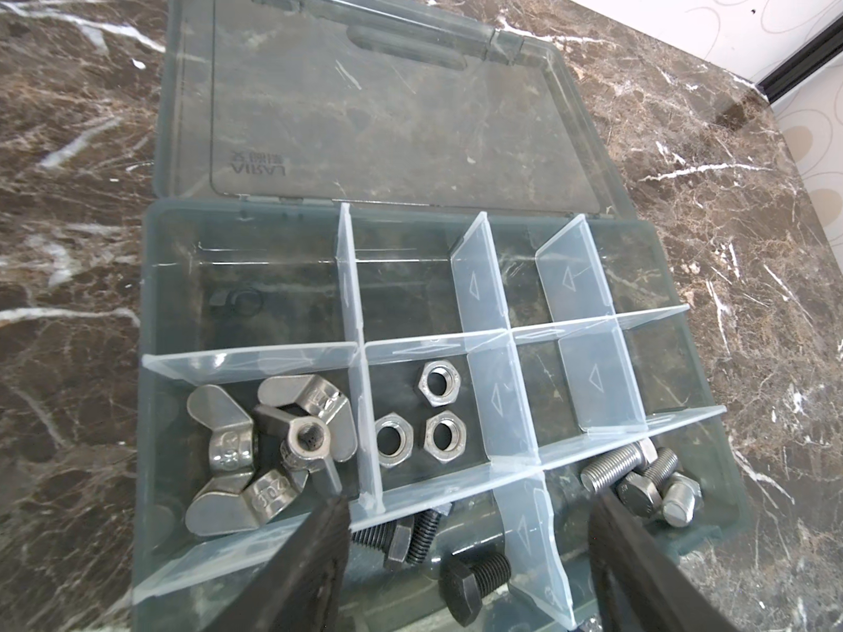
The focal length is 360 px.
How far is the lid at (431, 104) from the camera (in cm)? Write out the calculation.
Real size ≈ 33.1 cm
Edges: (163, 94), (585, 110)
Size in pixels = sqrt((585 - 163)^2 + (110 - 94)^2) = 422 px
Depth = focal length * real size / size in pixels = 360 * 33.1 / 422 = 28.2 cm
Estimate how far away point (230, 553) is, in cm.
12.2
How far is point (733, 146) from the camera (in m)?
0.460
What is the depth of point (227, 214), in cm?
15.7
